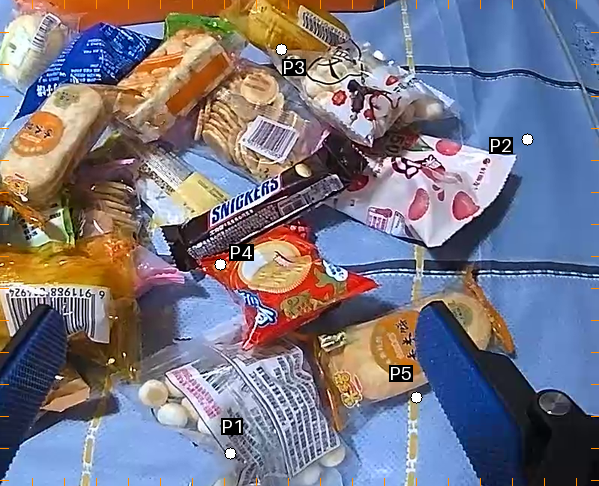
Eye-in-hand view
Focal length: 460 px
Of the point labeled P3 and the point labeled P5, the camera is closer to the point labeled P5.
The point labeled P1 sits 171 mm from the camera.
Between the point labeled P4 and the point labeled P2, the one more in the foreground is the point labeled P4.
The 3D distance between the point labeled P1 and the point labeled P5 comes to 98 mm.
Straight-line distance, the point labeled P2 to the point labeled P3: 183 mm.
